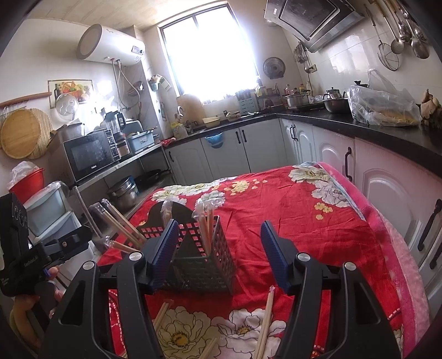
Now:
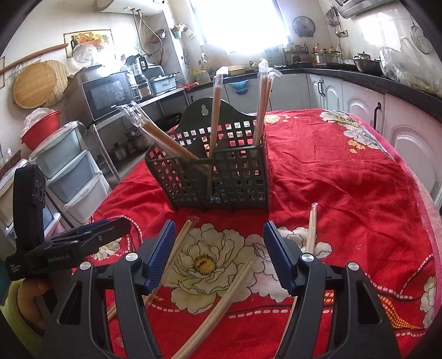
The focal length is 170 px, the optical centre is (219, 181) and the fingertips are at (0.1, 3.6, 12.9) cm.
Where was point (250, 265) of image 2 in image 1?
[216, 341]
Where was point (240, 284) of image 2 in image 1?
[209, 353]
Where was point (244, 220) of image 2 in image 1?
[210, 304]
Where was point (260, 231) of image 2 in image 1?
[223, 314]
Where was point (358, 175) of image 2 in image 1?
[320, 249]
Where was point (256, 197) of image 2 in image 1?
[219, 285]
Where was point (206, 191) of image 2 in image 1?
[177, 280]
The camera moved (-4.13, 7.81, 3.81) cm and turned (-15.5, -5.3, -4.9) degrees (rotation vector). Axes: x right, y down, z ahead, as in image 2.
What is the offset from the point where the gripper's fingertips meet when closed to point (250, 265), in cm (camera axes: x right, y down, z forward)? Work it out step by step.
Match in image 1: (216, 341)
Lens distortion: too large to triangulate
Estimated depth ~ 17.8 cm
Right of the camera ~ 3.6 cm
Down from the camera ~ 9.8 cm
Offset = (right, down, depth) - fingertips = (3.6, 9.8, 17.8) - (0.1, 3.6, 12.9) = (3.5, 6.2, 4.9) cm
Would closing now pinch that exact spot? no
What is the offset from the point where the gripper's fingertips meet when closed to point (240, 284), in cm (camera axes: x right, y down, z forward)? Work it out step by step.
Match in image 1: (209, 353)
Lens distortion: too large to triangulate
Estimated depth ~ 16.2 cm
Right of the camera ~ 2.3 cm
Down from the camera ~ 11.4 cm
Offset = (right, down, depth) - fingertips = (2.3, 11.4, 16.2) - (0.1, 3.6, 12.9) = (2.2, 7.8, 3.3) cm
Would closing now pinch that exact spot? no
